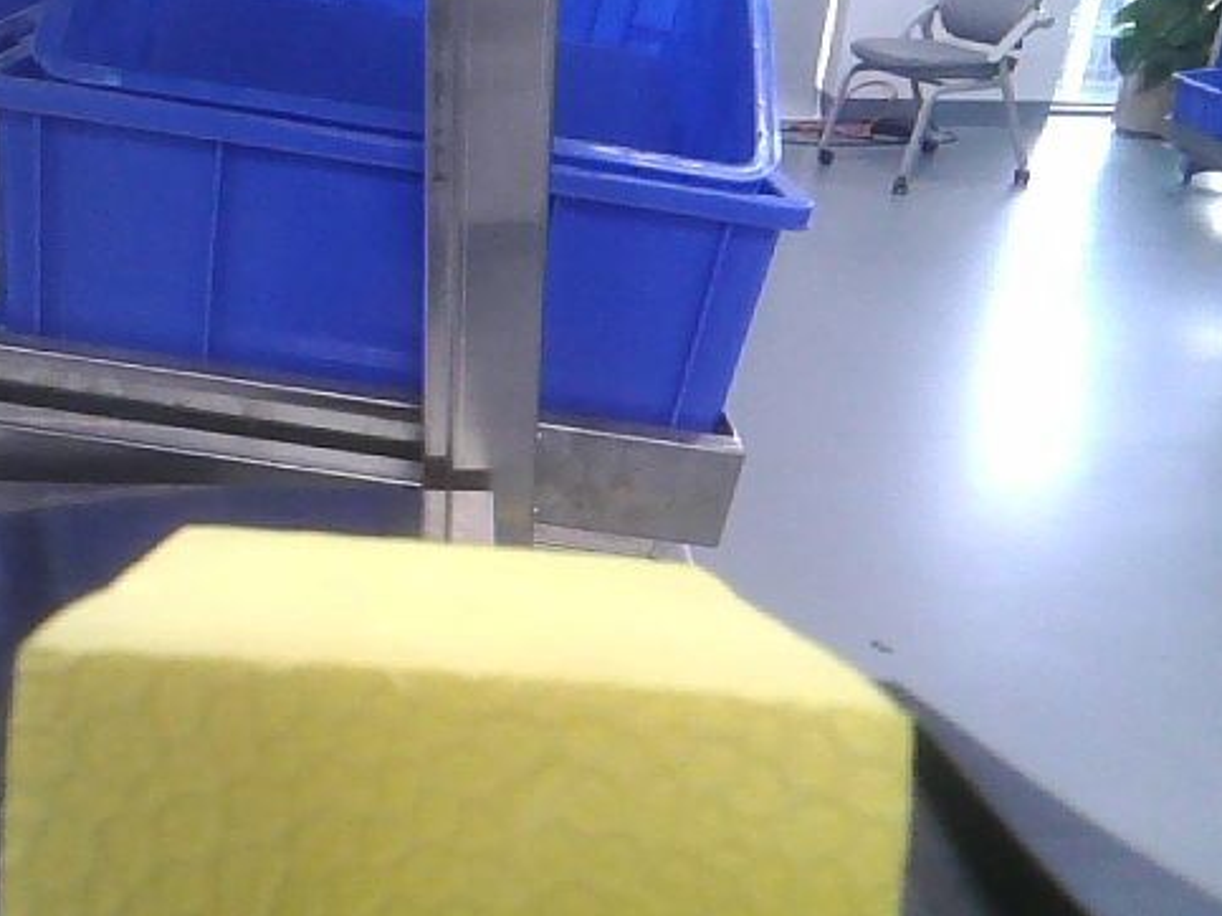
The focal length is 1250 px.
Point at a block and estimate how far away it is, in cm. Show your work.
Position in the image: (368, 808)
Edges: (6, 804), (907, 804)
Apparent span = 907 - 6 = 901 px
Physical span ~ 5.4 cm
Distance = focal length * physical span / apparent span = 1250 * 5.4 / 901 = 7.5 cm
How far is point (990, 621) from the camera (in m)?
1.936
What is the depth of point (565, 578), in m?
0.101
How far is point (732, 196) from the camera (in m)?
0.674
